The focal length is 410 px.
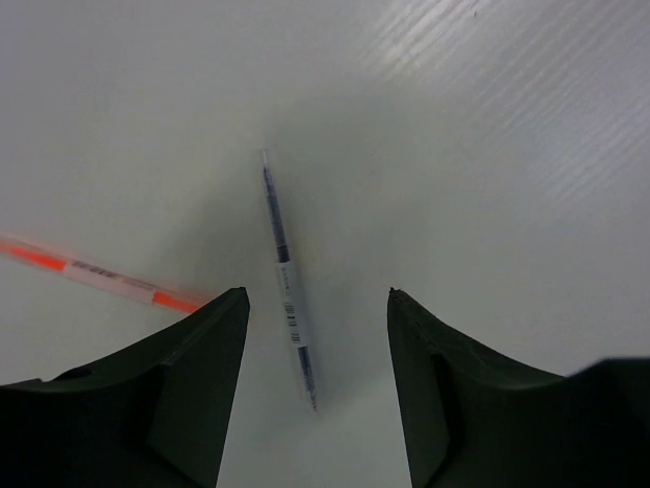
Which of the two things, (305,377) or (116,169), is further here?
(305,377)

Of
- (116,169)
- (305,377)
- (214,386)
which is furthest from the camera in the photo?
(305,377)

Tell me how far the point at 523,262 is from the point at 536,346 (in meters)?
0.048

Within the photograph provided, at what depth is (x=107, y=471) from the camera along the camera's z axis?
63 mm

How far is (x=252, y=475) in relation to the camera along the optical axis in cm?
25.8

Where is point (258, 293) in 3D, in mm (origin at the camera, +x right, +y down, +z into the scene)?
(-35, 26, 214)

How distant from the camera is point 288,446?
0.809 feet

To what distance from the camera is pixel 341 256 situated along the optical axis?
0.663ft

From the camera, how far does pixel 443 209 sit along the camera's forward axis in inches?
7.47

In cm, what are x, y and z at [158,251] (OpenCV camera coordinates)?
(-8.5, 0.4, 21.2)

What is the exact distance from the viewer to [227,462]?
0.256 meters

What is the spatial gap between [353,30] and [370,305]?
0.415 feet

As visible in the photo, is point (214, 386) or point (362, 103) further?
point (362, 103)

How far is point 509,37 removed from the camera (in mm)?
164

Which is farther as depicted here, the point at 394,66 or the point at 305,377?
the point at 305,377

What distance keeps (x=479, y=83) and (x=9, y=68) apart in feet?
0.688

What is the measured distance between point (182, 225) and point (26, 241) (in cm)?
8.8

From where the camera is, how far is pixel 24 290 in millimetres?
228

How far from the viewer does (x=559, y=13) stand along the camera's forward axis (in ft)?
0.522

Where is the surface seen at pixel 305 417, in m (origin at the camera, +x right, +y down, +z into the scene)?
(-0.011, 0.101, 0.238)

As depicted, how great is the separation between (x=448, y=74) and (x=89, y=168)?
173 mm

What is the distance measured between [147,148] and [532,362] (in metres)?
0.221

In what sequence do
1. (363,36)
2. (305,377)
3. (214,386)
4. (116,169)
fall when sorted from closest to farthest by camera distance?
(214,386), (363,36), (116,169), (305,377)
